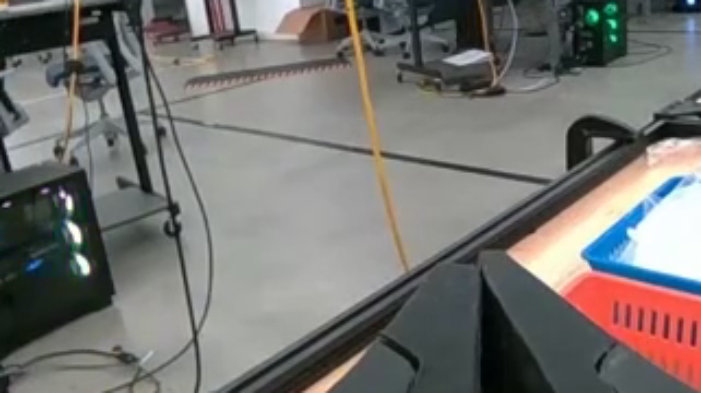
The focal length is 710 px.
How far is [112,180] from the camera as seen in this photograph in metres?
3.608

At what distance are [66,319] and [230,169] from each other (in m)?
1.515

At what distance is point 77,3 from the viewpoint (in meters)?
2.681

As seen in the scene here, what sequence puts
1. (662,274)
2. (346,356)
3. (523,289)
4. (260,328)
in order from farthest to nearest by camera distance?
(260,328) → (346,356) → (662,274) → (523,289)

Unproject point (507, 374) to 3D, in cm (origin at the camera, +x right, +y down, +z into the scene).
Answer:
(1.9, 2.1, 8.3)

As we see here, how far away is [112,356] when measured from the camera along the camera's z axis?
2291mm

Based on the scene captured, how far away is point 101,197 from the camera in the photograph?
3362mm

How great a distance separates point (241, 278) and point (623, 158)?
83.33 inches

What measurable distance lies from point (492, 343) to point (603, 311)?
32.7cm

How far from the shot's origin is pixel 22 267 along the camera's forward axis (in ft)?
8.028

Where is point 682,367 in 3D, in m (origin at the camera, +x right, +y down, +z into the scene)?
(0.175, 0.090, 0.363)

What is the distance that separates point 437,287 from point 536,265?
18.53 inches

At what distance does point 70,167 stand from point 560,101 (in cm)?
286.4

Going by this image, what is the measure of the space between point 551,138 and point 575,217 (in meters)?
3.201

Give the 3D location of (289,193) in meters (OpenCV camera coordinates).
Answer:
(-0.284, -0.020, 3.442)

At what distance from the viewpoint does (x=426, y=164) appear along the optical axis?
11.685ft

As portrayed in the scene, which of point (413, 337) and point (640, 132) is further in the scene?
point (640, 132)

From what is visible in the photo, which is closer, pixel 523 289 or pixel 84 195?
pixel 523 289

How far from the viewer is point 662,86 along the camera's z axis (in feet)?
13.866

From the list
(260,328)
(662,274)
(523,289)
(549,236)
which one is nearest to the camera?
(523,289)

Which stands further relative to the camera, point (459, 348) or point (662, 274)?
point (662, 274)

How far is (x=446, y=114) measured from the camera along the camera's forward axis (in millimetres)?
4370

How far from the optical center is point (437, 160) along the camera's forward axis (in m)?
3.607
